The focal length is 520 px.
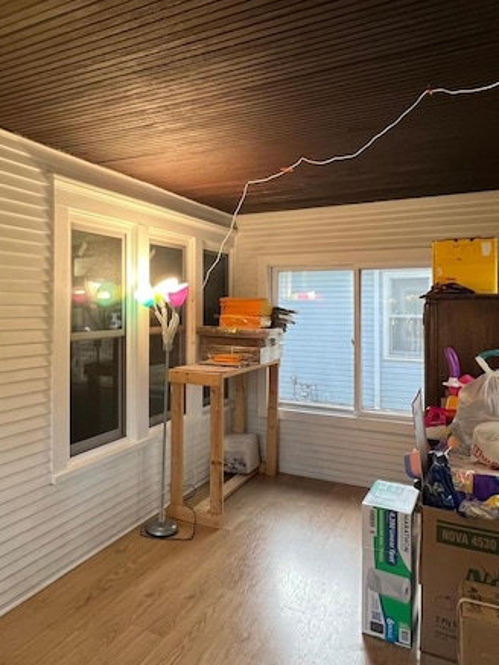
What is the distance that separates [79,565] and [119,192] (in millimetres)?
2442

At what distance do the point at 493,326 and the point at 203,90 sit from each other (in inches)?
93.4

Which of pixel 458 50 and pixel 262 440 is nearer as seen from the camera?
pixel 458 50

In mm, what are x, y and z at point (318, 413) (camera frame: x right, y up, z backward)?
(584, -724, -5045)

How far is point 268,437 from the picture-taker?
5.02 metres

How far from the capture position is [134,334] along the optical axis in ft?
12.1

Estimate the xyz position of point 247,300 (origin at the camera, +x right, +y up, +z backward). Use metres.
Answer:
(-0.06, 0.30, -4.52)

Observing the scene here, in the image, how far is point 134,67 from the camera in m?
1.91

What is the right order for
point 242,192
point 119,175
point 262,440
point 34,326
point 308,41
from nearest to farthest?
point 308,41, point 34,326, point 119,175, point 242,192, point 262,440

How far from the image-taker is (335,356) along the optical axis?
523 centimetres

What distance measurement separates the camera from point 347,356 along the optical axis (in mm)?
5160

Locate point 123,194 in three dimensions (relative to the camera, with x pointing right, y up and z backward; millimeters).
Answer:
(-908, 995, -3506)

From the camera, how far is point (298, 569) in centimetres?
331

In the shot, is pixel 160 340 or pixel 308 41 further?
pixel 160 340

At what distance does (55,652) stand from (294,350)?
358cm

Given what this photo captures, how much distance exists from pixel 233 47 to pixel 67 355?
1.94m

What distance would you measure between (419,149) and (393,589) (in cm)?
235

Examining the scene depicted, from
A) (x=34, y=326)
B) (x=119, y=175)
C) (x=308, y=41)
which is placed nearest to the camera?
(x=308, y=41)

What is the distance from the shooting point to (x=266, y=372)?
5073mm

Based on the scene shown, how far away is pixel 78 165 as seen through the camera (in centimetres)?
302

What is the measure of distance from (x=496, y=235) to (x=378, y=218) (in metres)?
0.89

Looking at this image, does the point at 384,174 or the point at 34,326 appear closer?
the point at 34,326

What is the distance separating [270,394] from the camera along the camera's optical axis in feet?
16.3
